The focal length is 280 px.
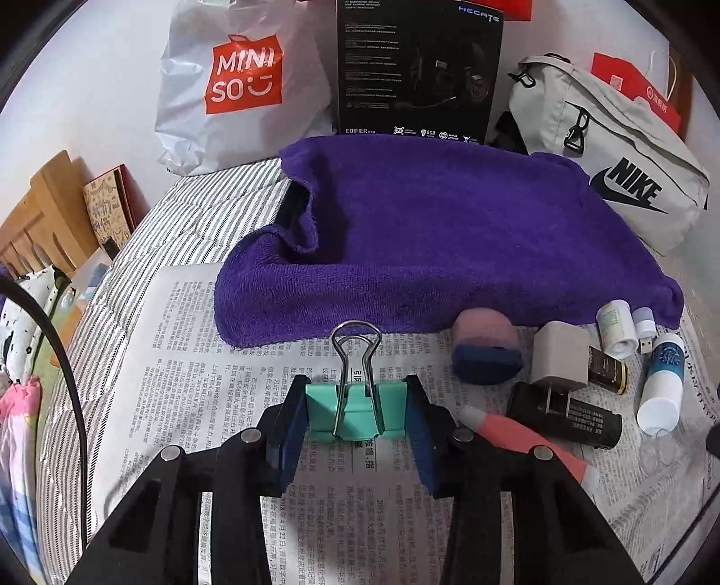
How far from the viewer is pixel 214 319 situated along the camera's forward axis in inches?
5.42

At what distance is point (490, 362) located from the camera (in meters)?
0.116

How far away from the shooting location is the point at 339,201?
0.215 meters

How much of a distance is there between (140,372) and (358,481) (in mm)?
137

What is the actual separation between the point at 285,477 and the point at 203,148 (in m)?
0.350

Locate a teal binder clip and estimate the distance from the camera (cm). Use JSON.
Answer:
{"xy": [356, 412], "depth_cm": 10.8}

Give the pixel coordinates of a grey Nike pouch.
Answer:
(612, 158)

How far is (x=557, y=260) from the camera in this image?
178mm

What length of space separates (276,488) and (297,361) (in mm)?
77

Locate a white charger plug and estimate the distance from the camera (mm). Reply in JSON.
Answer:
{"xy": [560, 360], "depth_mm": 100}

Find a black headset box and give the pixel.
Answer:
(419,68)

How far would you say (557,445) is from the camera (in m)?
0.101

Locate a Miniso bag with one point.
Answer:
[234, 86]

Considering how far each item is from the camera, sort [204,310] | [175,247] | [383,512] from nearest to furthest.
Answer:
[383,512], [204,310], [175,247]

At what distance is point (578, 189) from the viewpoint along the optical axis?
22.5 centimetres

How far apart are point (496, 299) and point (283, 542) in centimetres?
14.8

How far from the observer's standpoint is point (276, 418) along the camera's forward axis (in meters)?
0.087

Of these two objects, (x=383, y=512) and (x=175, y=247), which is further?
(x=175, y=247)

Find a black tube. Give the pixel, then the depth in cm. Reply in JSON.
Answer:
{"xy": [567, 416], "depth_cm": 10.1}

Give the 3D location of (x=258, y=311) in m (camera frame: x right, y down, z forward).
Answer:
(-0.048, -0.001, 0.129)

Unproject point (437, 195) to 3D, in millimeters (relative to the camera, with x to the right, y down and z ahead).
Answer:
(73, -105, 225)

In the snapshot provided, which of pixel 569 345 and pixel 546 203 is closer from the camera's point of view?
pixel 569 345

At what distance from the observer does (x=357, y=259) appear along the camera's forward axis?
0.569 ft
